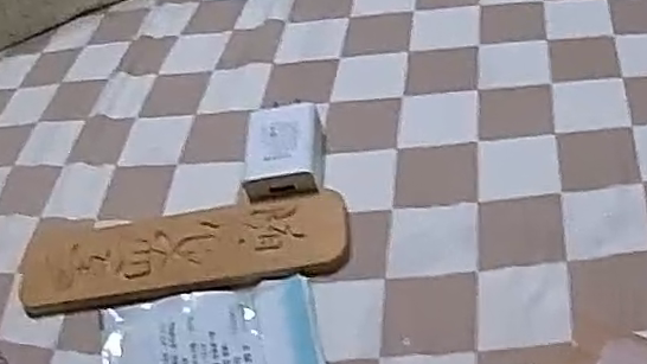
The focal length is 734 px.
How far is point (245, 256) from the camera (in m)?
0.323
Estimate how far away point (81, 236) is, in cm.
34.2
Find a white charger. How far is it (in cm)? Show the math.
Pixel: (287, 153)
Endpoints: (245, 151), (323, 151)
Span in pixels = 323 - 245 = 78 px
Physical span ≈ 3.8 cm
Depth = focal length * physical span / span in pixels = 734 * 3.8 / 78 = 35.8 cm
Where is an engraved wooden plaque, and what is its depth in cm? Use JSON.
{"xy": [186, 254], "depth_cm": 32.8}
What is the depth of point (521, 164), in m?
0.347
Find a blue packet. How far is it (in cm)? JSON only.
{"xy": [225, 342], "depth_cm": 29.0}
